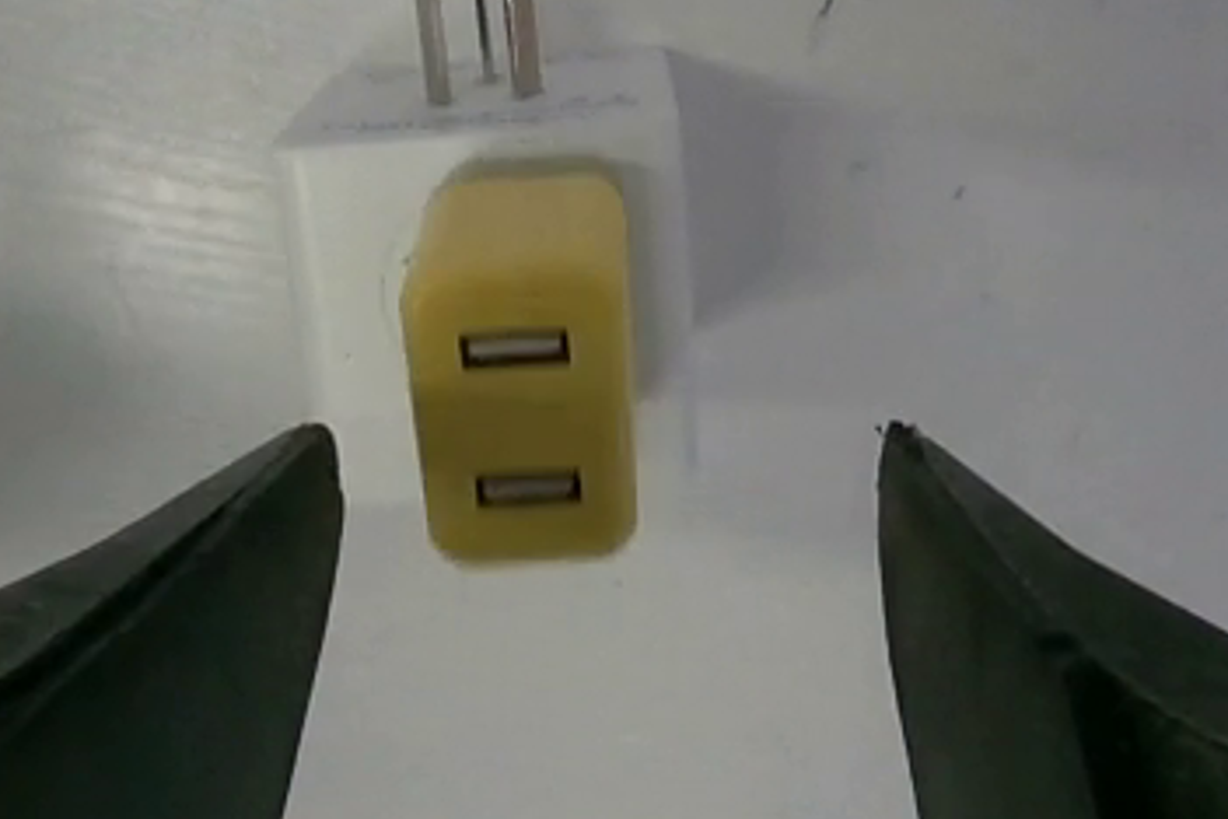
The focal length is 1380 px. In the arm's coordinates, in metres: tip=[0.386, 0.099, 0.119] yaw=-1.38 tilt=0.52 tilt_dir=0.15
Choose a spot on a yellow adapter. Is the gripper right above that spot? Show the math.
Yellow adapter: at (519, 281)
Spot straight below the gripper: (602, 447)
Gap right in the picture ~ -0.009 m
Gap up in the picture ~ 0.018 m
Picture right, in the arm's axes = (cos(yaw), sin(yaw)) = (cos(-1.38), sin(-1.38)) = (0.190, -0.982)
Picture up, in the arm's axes = (-sin(yaw), cos(yaw)) = (0.982, 0.190)
Move = gap right * picture right + gap up * picture up = -0.009 * (0.190, -0.982) + 0.018 * (0.982, 0.190) = (0.016, 0.012) m
Goal = tip + move = (0.386, 0.099) + (0.016, 0.012) = (0.402, 0.111) m
Length of the move = sqrt(0.016**2 + 0.012**2) = 0.02000 m
Lined up (within 0.02 m)? 0.02000 >= 0.02, so no
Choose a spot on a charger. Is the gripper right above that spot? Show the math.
Charger: at (488, 218)
Spot straight below the gripper: (602, 447)
Gap right in the picture ~ -0.013 m
Gap up in the picture ~ 0.021 m
Picture right, in the arm's axes = (cos(yaw), sin(yaw)) = (cos(-1.38), sin(-1.38)) = (0.190, -0.982)
Picture up, in the arm's axes = (-sin(yaw), cos(yaw)) = (0.982, 0.190)
Move = gap right * picture right + gap up * picture up = -0.013 * (0.190, -0.982) + 0.021 * (0.982, 0.190) = (0.018, 0.017) m
Goal = tip + move = (0.386, 0.099) + (0.018, 0.017) = (0.404, 0.116) m
Length of the move = sqrt(0.018**2 + 0.017**2) = 0.025 m
Lined up (within 0.02 m)? 0.025 >= 0.02, so no
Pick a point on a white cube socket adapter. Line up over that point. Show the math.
White cube socket adapter: at (386, 131)
Spot straight below the gripper: (602, 447)
Gap right in the picture ~ -0.030 m
Gap up in the picture ~ 0.024 m
Picture right, in the arm's axes = (cos(yaw), sin(yaw)) = (cos(-1.38), sin(-1.38)) = (0.190, -0.982)
Picture up, in the arm's axes = (-sin(yaw), cos(yaw)) = (0.982, 0.190)
Move = gap right * picture right + gap up * picture up = -0.030 * (0.190, -0.982) + 0.024 * (0.982, 0.190) = (0.018, 0.034) m
Goal = tip + move = (0.386, 0.099) + (0.018, 0.034) = (0.404, 0.133) m
Length of the move = sqrt(0.018**2 + 0.034**2) = 0.038 m
Lined up before moving (within 0.02 m)? 0.038 >= 0.02, so no
